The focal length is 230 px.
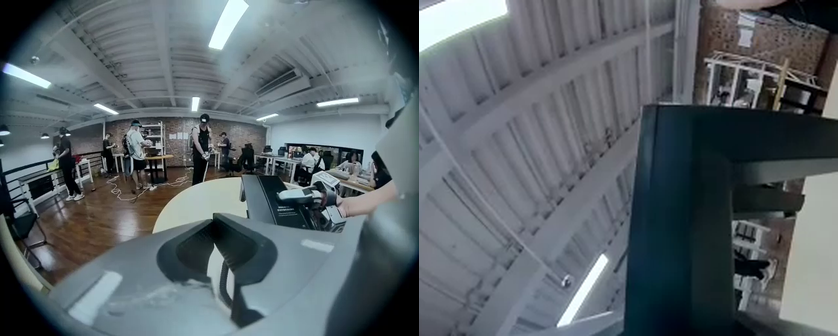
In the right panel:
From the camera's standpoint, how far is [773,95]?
238.4cm

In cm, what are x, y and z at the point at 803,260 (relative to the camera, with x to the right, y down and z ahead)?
(31.3, 16.7, 31.1)

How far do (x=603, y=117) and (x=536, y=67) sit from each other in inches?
53.27

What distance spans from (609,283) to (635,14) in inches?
203.78

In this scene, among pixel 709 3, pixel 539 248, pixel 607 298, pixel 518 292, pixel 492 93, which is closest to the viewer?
pixel 492 93

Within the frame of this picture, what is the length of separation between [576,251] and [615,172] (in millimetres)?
1452

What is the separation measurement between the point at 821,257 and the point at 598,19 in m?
3.23

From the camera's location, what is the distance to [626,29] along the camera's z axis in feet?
10.56

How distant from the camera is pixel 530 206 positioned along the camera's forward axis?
2.65 meters

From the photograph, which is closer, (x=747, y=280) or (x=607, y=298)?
(x=747, y=280)

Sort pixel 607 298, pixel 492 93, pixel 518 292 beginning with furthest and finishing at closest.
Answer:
pixel 607 298 → pixel 518 292 → pixel 492 93

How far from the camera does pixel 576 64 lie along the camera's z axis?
2.29m

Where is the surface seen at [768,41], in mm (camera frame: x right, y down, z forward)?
(2311, -2332, 3305)

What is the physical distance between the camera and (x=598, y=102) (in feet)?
10.74

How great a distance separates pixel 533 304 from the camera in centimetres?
289.8

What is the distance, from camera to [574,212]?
2.93 meters

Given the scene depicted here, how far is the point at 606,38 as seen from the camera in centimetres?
288.8

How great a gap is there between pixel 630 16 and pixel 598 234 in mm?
3625

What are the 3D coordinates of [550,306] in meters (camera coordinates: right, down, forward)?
(-1.320, 2.082, 3.236)

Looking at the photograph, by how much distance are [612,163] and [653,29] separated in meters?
2.11

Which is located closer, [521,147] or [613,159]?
[521,147]

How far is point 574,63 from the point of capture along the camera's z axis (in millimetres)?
2264

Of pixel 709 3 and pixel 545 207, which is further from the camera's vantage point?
pixel 709 3
